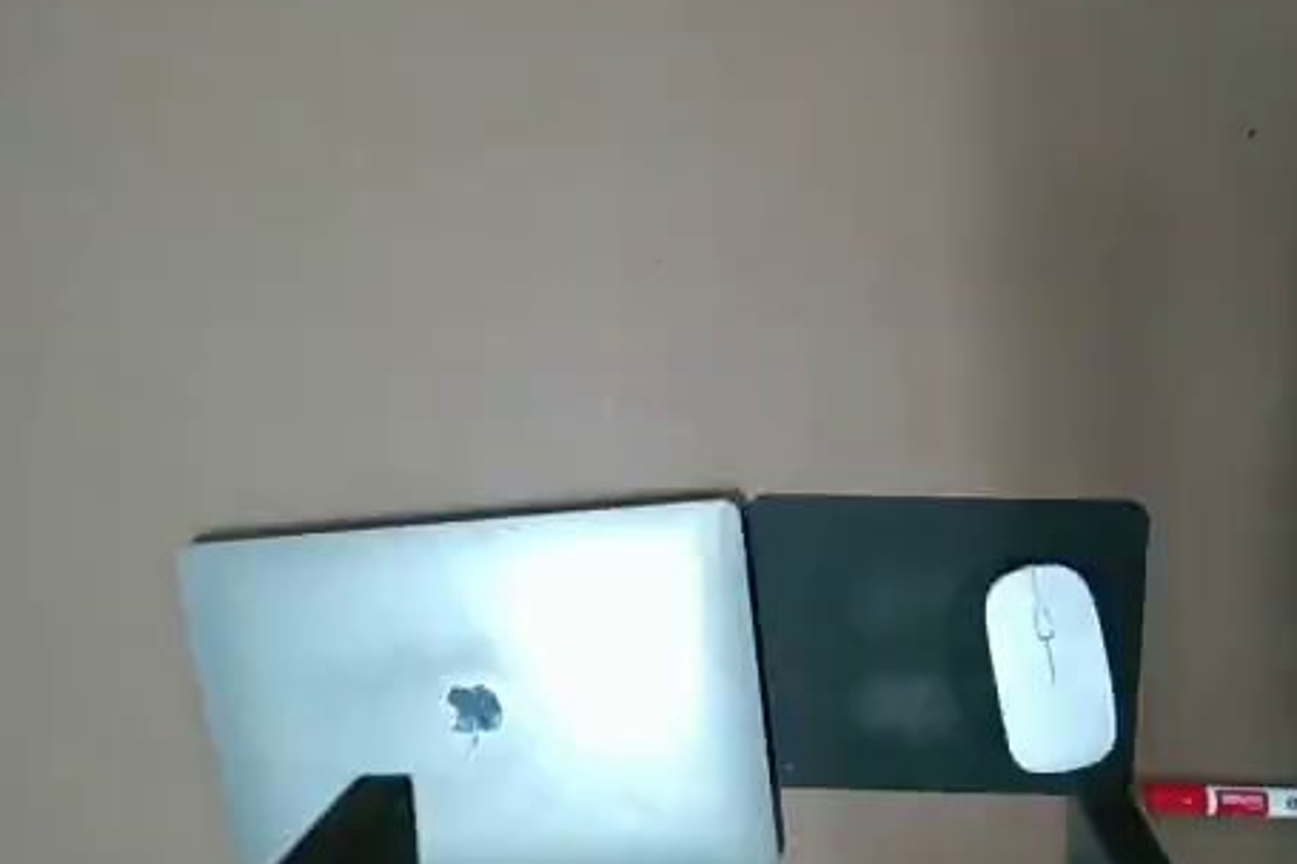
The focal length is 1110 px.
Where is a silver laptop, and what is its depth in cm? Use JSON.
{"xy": [554, 668], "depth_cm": 59.2}
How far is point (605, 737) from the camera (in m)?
0.598
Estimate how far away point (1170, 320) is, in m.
0.558
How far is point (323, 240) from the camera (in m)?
0.568
